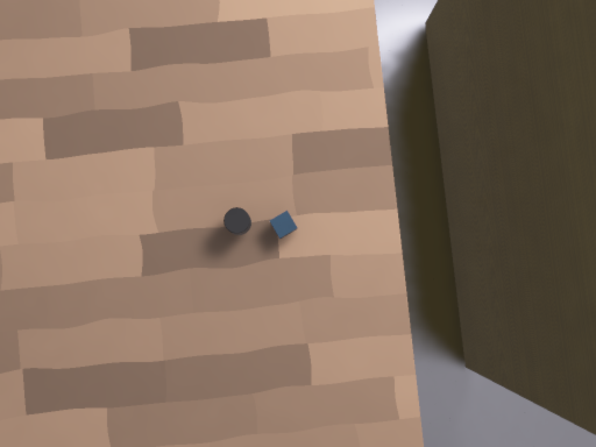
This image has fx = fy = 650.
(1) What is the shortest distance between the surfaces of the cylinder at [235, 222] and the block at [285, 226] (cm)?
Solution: 2.4
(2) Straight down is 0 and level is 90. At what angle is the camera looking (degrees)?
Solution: 5
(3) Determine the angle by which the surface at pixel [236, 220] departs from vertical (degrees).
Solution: 90
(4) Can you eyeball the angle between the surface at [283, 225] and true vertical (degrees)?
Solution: 90
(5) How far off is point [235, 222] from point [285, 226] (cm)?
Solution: 6.4
